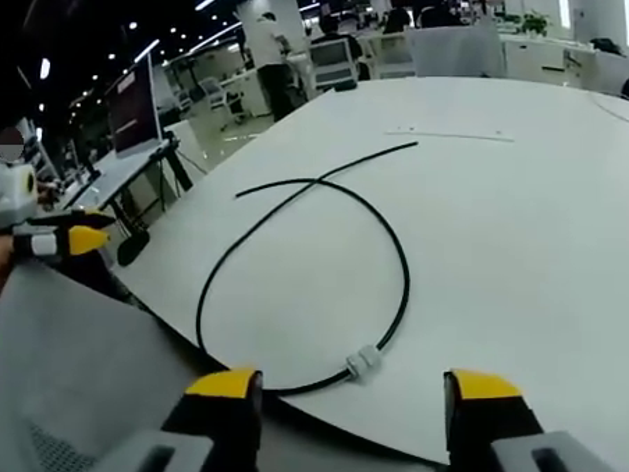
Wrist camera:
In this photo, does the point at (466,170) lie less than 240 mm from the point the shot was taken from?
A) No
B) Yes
A
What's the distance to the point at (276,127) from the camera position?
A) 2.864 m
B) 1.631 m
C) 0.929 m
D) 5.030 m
C
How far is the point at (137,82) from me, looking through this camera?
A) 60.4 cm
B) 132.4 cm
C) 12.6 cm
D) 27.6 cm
A
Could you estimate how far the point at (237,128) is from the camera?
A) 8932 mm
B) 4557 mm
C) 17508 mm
B
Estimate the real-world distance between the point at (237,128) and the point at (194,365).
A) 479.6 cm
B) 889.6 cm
A
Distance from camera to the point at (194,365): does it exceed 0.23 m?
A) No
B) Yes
B
